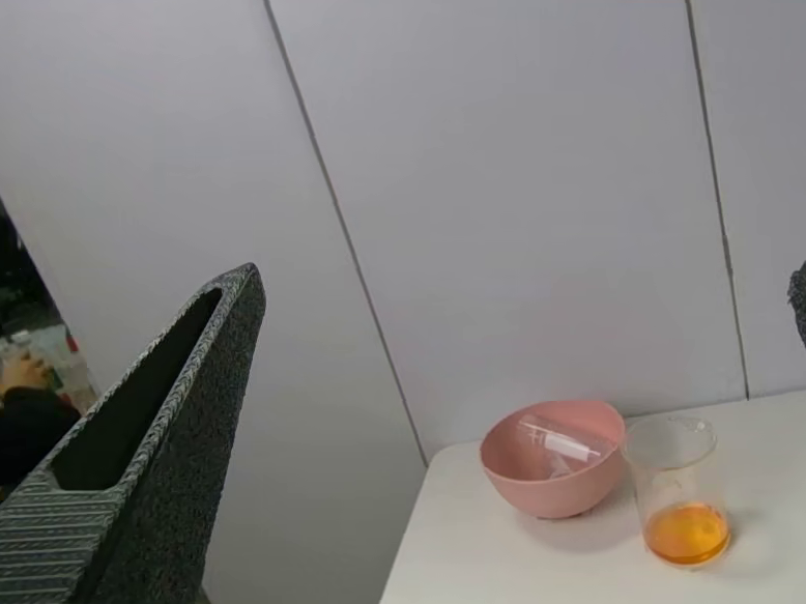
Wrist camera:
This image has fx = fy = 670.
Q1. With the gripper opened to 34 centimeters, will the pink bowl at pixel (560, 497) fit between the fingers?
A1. yes

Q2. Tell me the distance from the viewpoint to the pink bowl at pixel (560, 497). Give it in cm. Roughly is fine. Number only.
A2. 62

